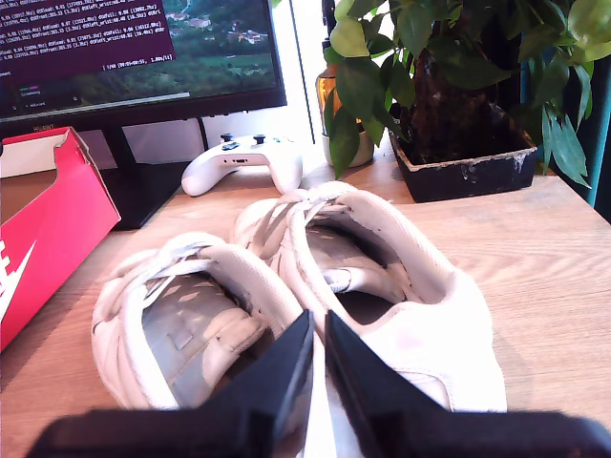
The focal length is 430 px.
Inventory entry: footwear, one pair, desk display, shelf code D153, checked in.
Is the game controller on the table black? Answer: No, the game controller is white.
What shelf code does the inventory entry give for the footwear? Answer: The shelf code is D153.
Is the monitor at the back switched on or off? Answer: Switched on
The white leather low-top sneakers located at <315, 286> and the spot at <580, 105>: distance? Report lengths in centimetres. Answer: 33.9 cm.
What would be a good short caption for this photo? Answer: Pair of sneakers on a wooden desk
